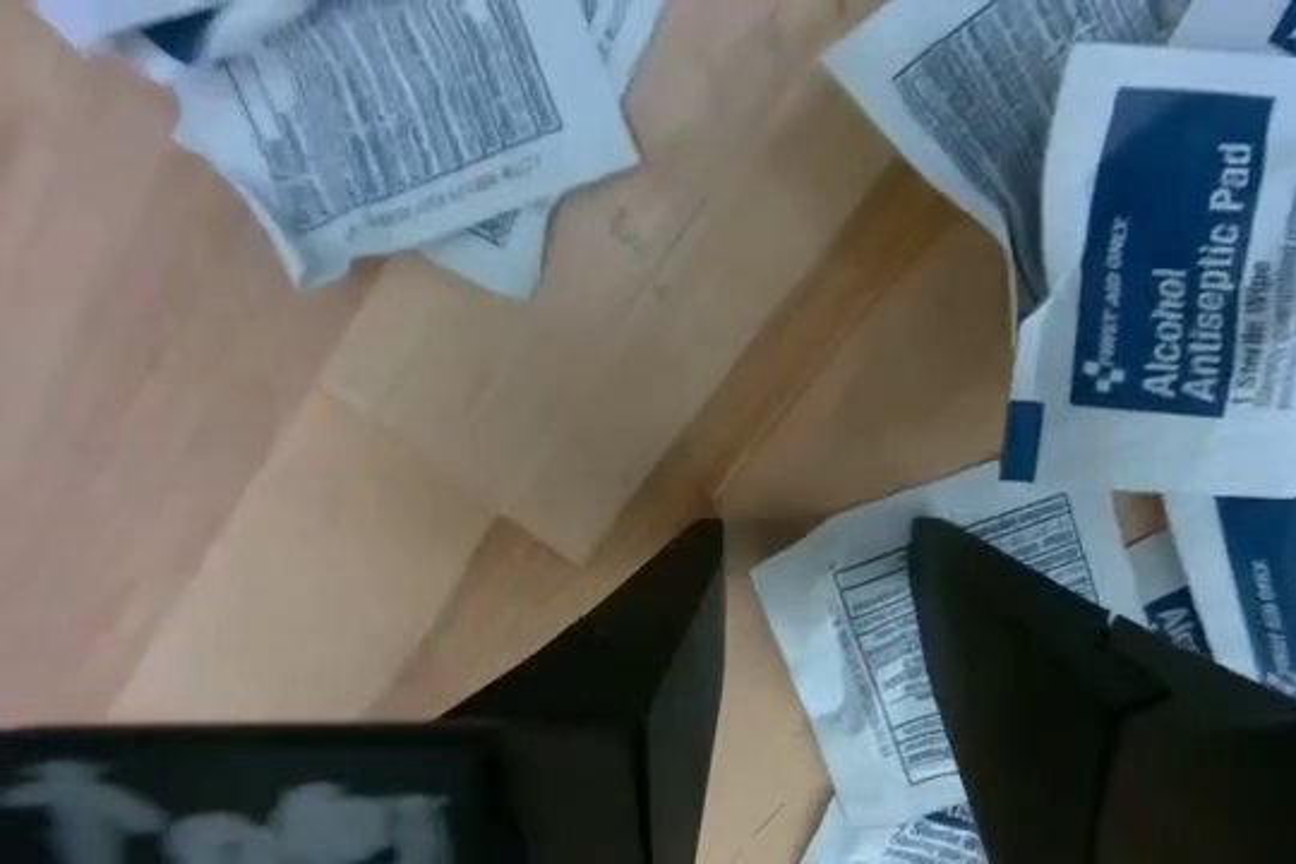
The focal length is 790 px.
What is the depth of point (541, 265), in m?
0.10
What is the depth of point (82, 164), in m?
0.10
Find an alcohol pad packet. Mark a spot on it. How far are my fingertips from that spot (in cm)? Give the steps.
Where the fingertips would meet: pixel (836, 564), depth ≈ 10.9 cm
Alcohol pad packet: pixel (1256, 171), depth ≈ 9.0 cm
Forward = object depth − fingertip depth = 9.0 − 10.9 = -1.9 cm
Right of the fingertips ≈ 4.7 cm
Down from the fingertips ≈ -4.9 cm
Total distance = √(forward² + right² + down²) = √((-1.9)² + 4.7² + (-4.9)²) = 7.1 cm
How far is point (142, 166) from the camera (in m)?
0.10
